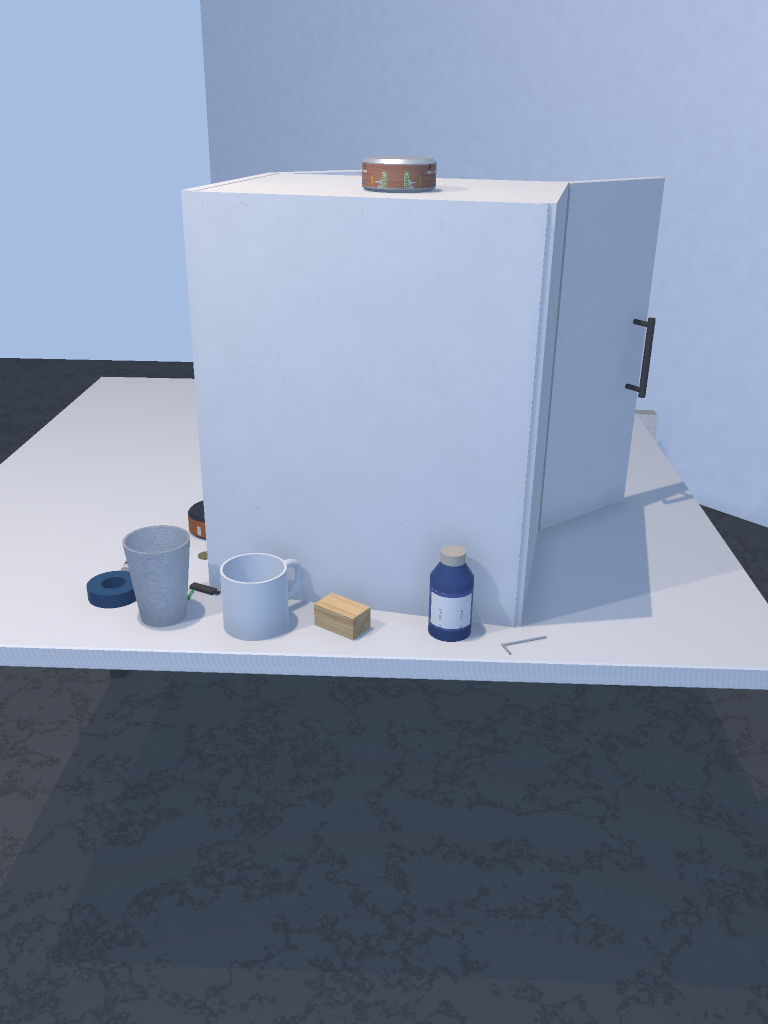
Report the depth value at the cup near <159, 572>.
1.096 m
Report the depth value at pixel <308, 685>.
2.583 m
Report the depth value at the can near <399, 174>.
1.017 m
Report the depth value at the block near <342, 616>.
1.110 m
Report the depth value at pixel <619, 801>.
2.170 m
